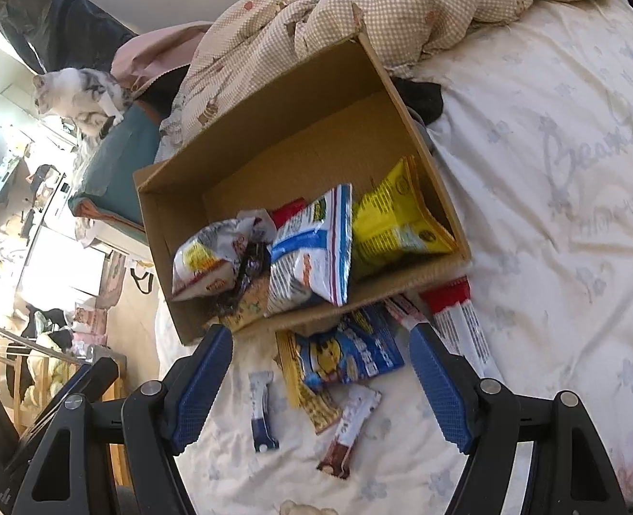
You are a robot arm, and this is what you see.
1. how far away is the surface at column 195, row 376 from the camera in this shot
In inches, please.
roughly 3.2 inches
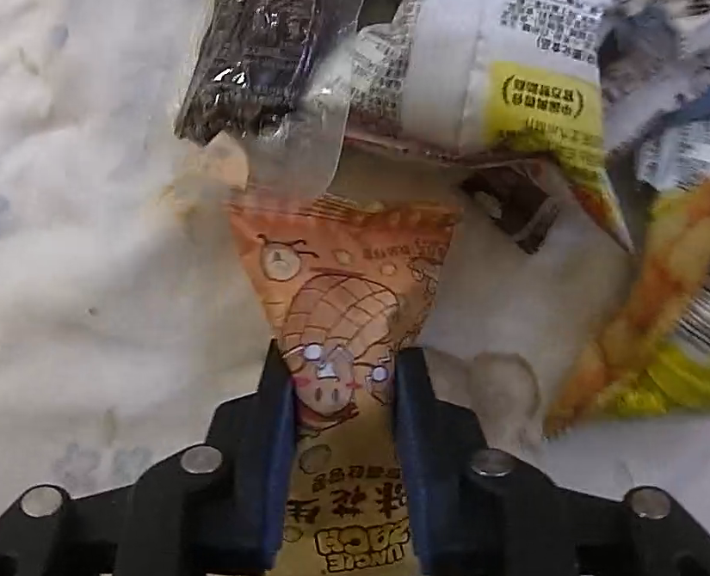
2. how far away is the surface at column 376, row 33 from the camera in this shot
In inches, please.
roughly 4.5 inches
